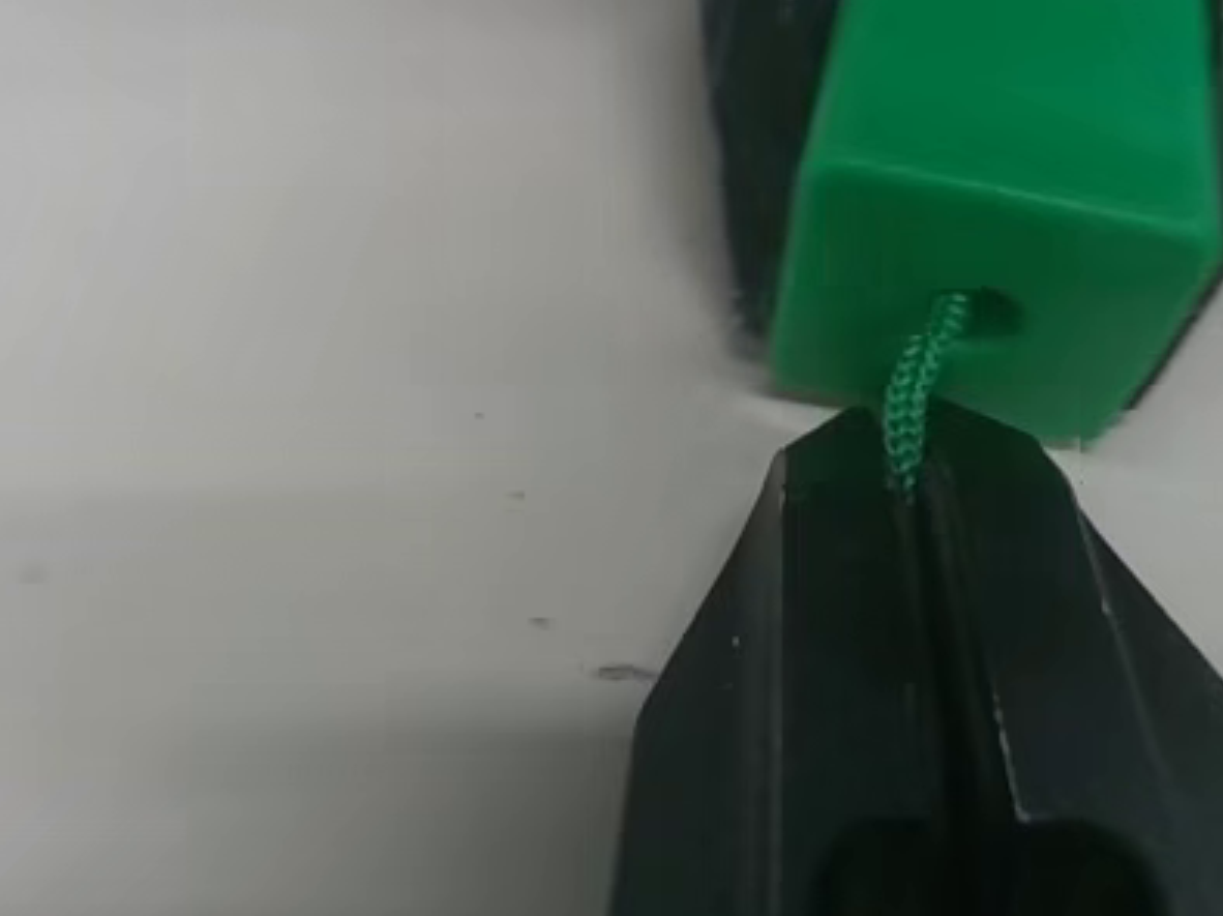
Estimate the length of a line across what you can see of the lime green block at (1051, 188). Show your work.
Physical size ≈ 3.0 cm
Endpoints: (808, 143), (1220, 220)
Size in the image = √((1220 − 808)² + (220 − 143)²) = 419 px
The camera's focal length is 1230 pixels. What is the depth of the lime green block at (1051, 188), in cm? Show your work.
Depth = focal length × physical size / size in the image = 1230 × 3.0 / 419 = 8.8 cm
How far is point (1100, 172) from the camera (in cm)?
8.9
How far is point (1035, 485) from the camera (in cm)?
7.7
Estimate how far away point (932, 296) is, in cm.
9.9
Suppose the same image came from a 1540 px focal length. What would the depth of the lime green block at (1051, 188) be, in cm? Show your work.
Depth = focal length × physical size / size in the image = 1540 × 3.0 / 419 = 11.0 cm
